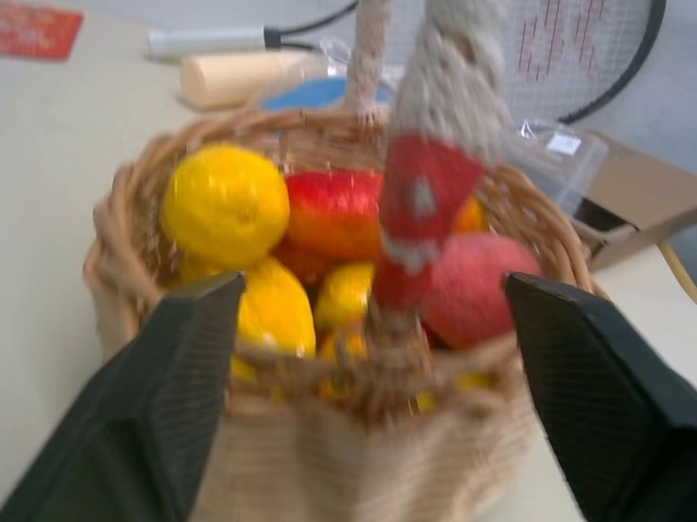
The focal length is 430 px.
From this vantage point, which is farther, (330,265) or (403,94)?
(330,265)

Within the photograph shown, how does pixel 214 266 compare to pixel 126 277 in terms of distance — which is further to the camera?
pixel 214 266

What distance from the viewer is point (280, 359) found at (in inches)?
4.31

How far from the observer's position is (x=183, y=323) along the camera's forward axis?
68mm

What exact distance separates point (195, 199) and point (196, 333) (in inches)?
4.28

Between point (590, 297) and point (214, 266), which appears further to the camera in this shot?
point (214, 266)

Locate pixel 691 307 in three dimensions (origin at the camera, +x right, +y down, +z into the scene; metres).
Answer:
(0.291, 0.039, 0.355)

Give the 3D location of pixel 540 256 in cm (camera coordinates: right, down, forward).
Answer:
(9.1, -0.2, 19.7)

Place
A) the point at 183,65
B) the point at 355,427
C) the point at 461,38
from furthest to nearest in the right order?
the point at 183,65 → the point at 355,427 → the point at 461,38

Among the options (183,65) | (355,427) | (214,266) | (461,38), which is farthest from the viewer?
(183,65)

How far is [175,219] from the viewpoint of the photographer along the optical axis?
0.172 meters

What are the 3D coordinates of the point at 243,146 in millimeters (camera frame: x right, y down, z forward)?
(-54, -62, 232)

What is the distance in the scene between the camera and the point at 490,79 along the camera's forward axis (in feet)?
0.244

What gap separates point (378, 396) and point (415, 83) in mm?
71

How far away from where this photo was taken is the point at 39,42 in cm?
52.1

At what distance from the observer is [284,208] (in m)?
0.188

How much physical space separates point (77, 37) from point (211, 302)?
65.5cm

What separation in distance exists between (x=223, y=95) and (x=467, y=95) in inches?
17.40

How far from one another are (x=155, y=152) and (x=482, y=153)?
0.523 feet

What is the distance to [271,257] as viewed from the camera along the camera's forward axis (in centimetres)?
20.4

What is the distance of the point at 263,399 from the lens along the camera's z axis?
0.368 feet

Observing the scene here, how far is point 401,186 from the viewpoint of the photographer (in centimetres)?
8.0

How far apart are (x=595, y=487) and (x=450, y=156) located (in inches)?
2.32
